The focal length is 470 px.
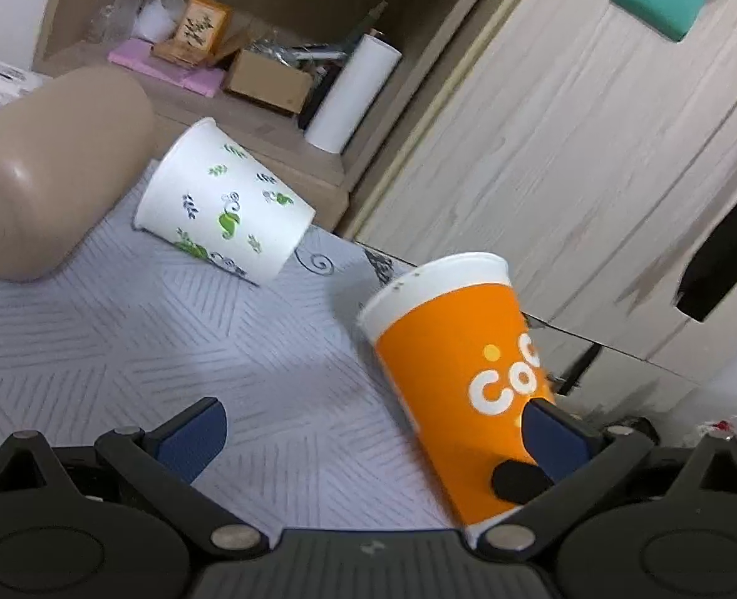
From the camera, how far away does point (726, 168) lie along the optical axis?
57.5 cm

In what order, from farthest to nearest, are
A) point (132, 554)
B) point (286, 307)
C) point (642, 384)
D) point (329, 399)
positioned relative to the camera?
point (642, 384)
point (286, 307)
point (329, 399)
point (132, 554)

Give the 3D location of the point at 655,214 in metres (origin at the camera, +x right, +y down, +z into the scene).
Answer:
(0.453, -0.133, 0.630)

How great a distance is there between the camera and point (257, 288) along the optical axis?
0.260 metres

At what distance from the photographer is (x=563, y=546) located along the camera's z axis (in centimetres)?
5.5

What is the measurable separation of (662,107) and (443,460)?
1.890 feet

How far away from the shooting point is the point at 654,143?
543 mm

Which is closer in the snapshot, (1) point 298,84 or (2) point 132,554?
(2) point 132,554

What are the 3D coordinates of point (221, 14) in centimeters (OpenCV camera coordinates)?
(-22.9, -44.4, 60.5)

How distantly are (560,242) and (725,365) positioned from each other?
2.823 ft

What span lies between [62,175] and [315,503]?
171 mm

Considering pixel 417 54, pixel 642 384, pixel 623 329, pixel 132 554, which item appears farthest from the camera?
pixel 642 384

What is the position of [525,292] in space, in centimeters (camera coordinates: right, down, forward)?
(25.1, -1.0, 71.8)

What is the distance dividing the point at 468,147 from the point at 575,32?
0.200 m

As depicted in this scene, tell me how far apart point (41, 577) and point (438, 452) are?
195 mm

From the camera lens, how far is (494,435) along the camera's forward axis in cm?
19.7

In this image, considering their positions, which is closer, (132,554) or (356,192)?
(132,554)

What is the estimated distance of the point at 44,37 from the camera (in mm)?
420

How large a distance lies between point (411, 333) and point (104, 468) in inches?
6.35

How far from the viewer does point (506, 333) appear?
216 mm

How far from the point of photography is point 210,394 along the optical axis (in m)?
0.198

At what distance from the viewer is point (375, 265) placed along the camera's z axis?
34.2 centimetres

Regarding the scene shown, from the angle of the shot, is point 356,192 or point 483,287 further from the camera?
point 356,192
